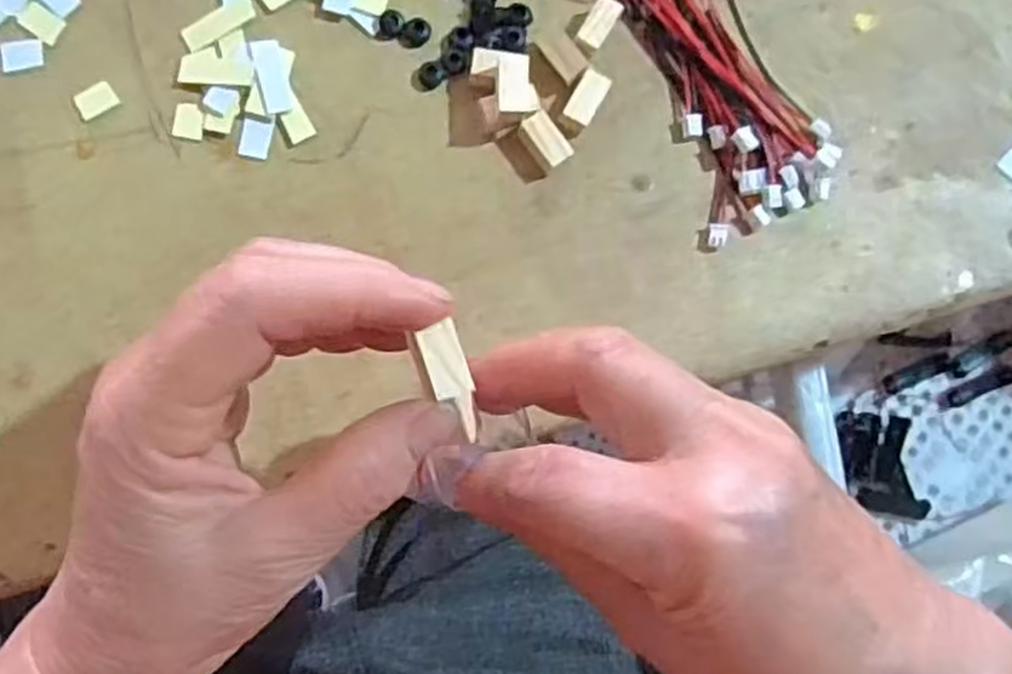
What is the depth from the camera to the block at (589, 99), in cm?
32.3
